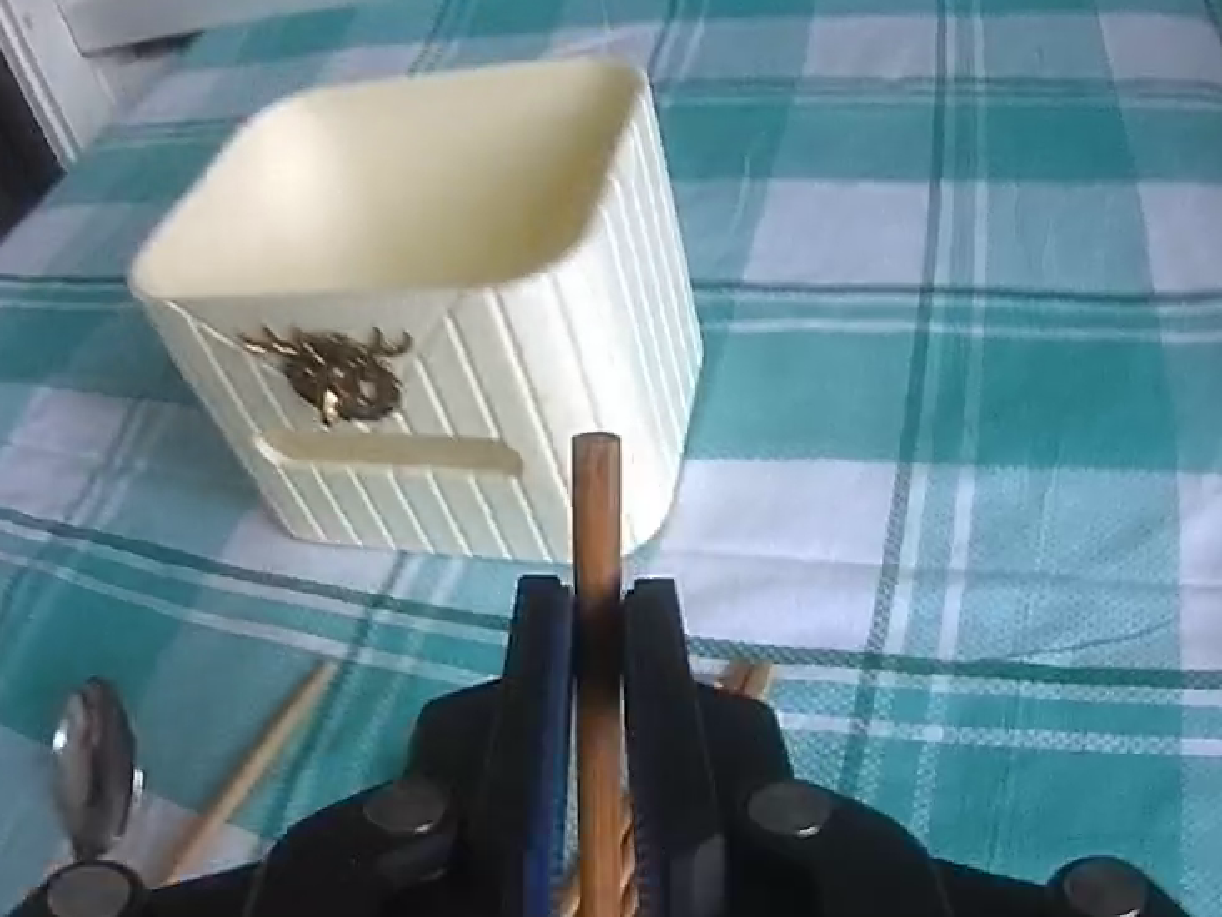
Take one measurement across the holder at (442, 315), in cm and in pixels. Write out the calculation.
Real span: about 18.0 cm
Opposite edges: (379, 79), (452, 553)
Span in pixels = sqrt((452 - 379)^2 + (553 - 79)^2) = 480 px
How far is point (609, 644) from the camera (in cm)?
11.8
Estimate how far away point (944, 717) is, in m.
0.274
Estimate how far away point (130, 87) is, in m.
0.920
